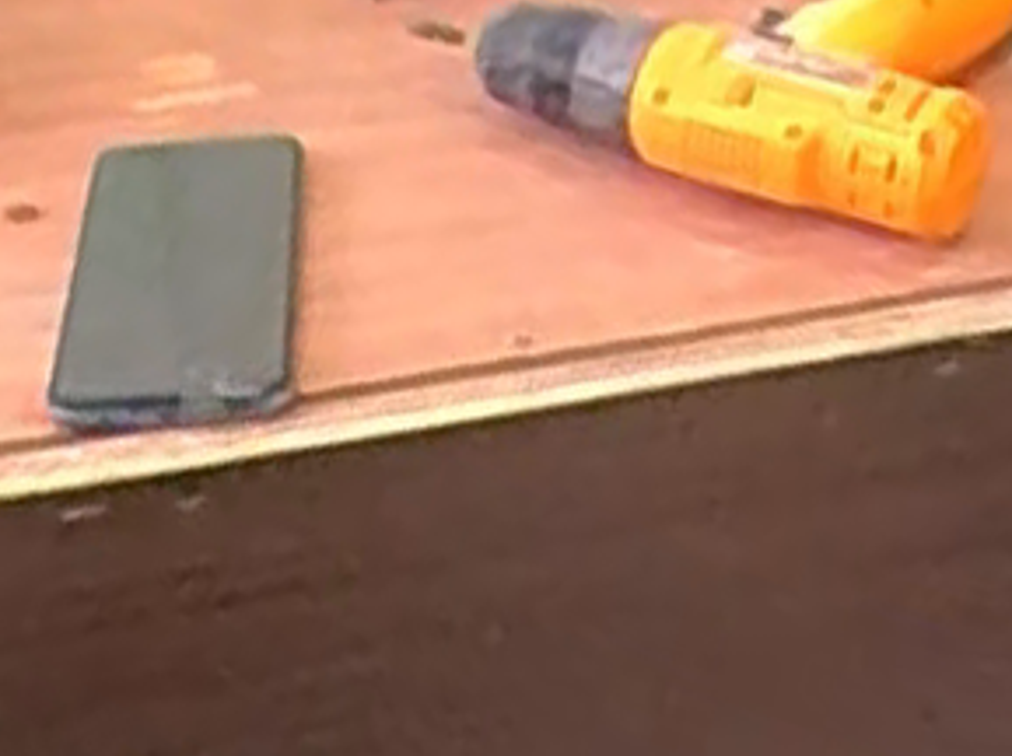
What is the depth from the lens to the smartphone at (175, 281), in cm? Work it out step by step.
Edges: (175, 140), (175, 426)
Real size across the view ≈ 9.3 cm
Size in pixels = 426 - 140 = 286 px
Focal length ≈ 2270 px
Distance = focal length * real size / size in pixels = 2270 * 9.3 / 286 = 73.8 cm
